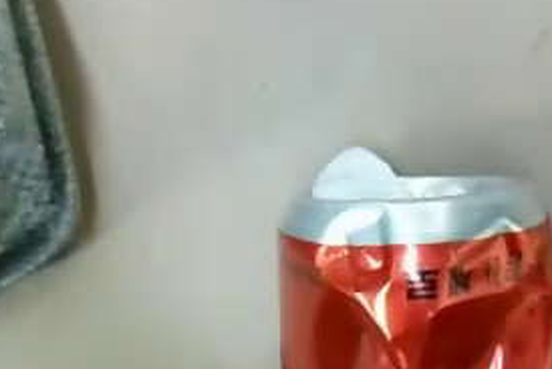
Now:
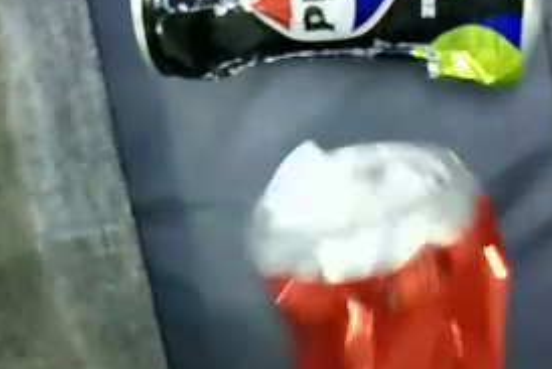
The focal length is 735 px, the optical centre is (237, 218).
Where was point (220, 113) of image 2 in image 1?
out of view
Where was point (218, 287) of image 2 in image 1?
out of view
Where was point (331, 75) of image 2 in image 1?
out of view
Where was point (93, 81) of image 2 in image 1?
out of view
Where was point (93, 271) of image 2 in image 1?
out of view
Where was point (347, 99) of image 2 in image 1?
out of view
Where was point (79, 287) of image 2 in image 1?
out of view
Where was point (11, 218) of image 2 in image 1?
out of view
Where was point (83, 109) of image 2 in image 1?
out of view
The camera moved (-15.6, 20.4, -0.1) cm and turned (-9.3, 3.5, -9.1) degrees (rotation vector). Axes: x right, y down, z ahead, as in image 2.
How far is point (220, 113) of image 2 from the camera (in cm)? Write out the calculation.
Match in image 1: out of view, so can't triangulate
Depth by eye ≈ 24.7 cm
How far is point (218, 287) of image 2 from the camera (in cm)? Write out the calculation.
Match in image 1: out of view, so can't triangulate
Depth by eye ≈ 26.1 cm
